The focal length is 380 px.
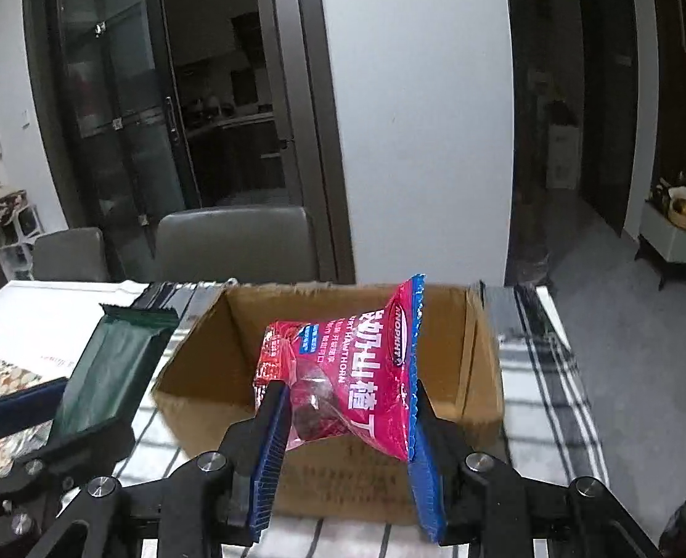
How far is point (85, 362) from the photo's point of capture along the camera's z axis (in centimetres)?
14.9

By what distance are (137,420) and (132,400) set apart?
0.34m

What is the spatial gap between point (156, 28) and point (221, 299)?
4.960ft

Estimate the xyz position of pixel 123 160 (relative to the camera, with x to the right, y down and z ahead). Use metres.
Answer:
(-1.078, -0.588, 1.583)

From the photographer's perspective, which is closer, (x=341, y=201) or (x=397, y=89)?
(x=397, y=89)

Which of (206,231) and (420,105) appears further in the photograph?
(420,105)

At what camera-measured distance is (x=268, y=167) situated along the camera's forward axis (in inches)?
132.49

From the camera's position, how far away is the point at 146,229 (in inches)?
69.78

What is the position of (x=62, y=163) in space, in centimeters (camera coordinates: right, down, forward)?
(-152.9, -64.4, 159.0)

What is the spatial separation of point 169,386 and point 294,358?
6.95 inches

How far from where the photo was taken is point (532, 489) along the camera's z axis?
0.07 m

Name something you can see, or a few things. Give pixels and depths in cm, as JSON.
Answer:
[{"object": "green packet", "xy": [111, 376], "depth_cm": 14.0}, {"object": "red snack bag", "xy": [351, 376], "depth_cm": 11.3}]

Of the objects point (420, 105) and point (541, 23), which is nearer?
point (420, 105)

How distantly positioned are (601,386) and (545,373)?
3.711ft

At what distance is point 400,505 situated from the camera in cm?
25.1

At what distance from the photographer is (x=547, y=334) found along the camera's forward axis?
456 mm

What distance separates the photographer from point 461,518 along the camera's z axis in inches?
2.35

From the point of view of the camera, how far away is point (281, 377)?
131mm
